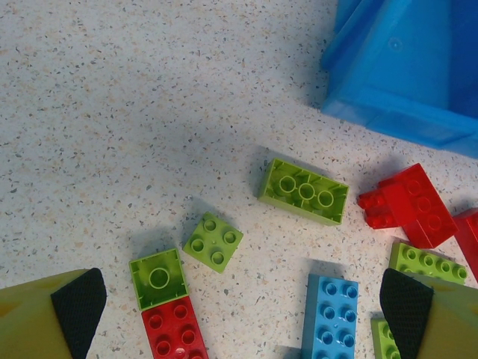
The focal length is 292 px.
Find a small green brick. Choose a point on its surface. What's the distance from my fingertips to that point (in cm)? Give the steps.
Where the fingertips would meet: at (243, 285), depth: about 9.3 cm
Small green brick: at (213, 240), depth: about 20.1 cm
Ahead = object depth - fingertip depth = 20.1 - 9.3 = 10.8 cm
Right of the fingertips: about -1.9 cm
Down from the fingertips: about 0.8 cm
Distance = sqrt(ahead^2 + right^2 + down^2) = sqrt(10.8^2 + (-1.9)^2 + 0.8^2) = 11.0 cm
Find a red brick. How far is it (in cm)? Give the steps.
Location: (406, 205)
Edge pixels: (385, 179), (426, 247)
Size in pixels = sqrt((426 - 385)^2 + (247 - 179)^2) = 79 px
Actual size: about 6.2 cm
Distance from the camera = focal length * actual size / size in pixels = 292 * 6.2 / 79 = 22.9 cm
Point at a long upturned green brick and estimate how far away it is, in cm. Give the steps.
Location: (305, 191)
Edge pixels: (264, 177), (343, 207)
Size in pixels = sqrt((343 - 264)^2 + (207 - 177)^2) = 85 px
Actual size: about 6.6 cm
Distance from the camera = focal length * actual size / size in pixels = 292 * 6.6 / 85 = 22.7 cm
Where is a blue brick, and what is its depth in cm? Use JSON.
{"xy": [328, 314], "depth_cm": 20.3}
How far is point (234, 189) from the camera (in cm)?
23.2
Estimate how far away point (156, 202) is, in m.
0.219
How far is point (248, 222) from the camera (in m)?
0.228
